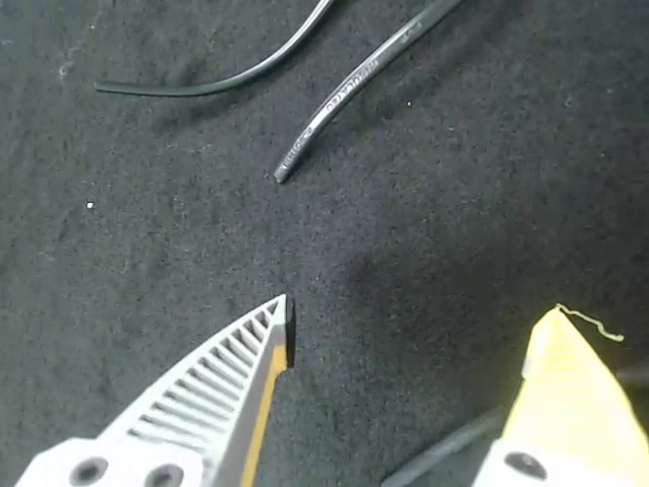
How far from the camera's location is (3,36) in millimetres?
242

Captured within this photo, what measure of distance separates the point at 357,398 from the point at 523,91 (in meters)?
0.113

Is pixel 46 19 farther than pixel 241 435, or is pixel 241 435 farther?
pixel 46 19

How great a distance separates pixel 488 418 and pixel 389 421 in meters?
0.031

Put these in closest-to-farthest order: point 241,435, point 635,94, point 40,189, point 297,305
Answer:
point 241,435 < point 635,94 < point 297,305 < point 40,189

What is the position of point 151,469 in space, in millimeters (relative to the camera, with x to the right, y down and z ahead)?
(-27, 35, 73)

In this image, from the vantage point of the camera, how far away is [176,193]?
0.192 m

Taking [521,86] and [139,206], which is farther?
[139,206]

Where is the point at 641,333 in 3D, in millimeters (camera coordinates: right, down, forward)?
(89, 24, 128)

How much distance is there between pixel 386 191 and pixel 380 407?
7.3cm

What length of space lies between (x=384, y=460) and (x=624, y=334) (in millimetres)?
82

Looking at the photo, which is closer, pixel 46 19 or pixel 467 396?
pixel 467 396

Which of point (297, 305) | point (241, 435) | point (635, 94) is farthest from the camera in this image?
point (297, 305)

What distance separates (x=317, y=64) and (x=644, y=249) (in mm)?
122

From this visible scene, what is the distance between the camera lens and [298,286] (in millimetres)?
168

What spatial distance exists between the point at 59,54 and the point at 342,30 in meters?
0.147

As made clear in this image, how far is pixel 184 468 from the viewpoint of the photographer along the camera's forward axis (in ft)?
0.239

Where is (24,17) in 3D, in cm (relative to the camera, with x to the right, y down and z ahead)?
(-15.5, -11.9, 23.6)

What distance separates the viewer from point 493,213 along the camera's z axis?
144 millimetres

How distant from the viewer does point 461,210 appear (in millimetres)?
148

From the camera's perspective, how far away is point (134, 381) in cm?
19.2

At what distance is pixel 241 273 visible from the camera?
177 millimetres

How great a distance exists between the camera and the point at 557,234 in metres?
0.137
